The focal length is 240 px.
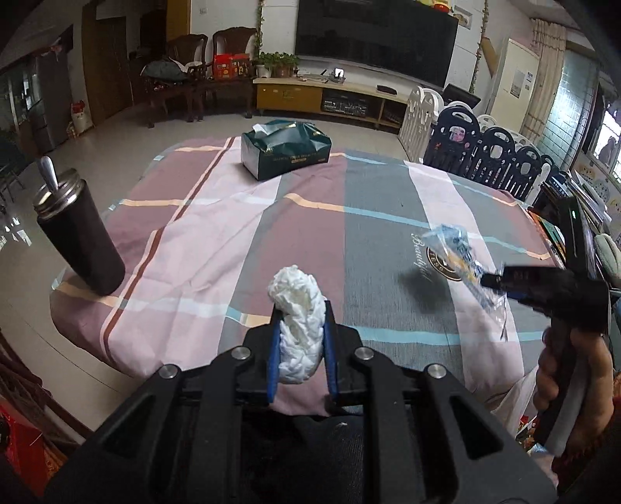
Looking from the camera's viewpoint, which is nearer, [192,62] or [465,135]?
[465,135]

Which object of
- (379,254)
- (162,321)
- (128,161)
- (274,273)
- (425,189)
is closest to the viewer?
(162,321)

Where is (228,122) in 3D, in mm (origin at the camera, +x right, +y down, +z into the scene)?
(-689, -1201, 1962)

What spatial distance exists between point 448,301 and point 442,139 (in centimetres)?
148.9

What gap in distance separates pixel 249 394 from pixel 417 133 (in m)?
1.934

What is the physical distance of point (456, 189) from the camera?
0.476 m

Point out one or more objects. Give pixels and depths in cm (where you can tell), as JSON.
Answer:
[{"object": "crumpled white tissue wad", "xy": [298, 310], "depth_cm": 10.7}, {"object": "clear plastic wrapper", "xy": [460, 254]}, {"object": "counter", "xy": [194, 217], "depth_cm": 32.4}, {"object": "green tissue box", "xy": [285, 153], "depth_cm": 39.5}, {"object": "dark flask", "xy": [80, 233]}]

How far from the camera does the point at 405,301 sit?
0.265 m

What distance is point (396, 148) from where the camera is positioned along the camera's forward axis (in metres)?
1.812

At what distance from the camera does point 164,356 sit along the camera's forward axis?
19.0 centimetres

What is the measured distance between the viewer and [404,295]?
27.0 centimetres

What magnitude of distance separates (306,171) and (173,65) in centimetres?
257.6

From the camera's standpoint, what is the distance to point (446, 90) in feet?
5.864

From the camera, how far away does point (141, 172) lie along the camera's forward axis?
1410 millimetres

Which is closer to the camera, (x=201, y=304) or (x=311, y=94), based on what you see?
(x=201, y=304)

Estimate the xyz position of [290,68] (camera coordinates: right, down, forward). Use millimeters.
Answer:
(-98, -1762, 1832)

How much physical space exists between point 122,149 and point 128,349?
7.958 feet

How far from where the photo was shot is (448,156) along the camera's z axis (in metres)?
1.338
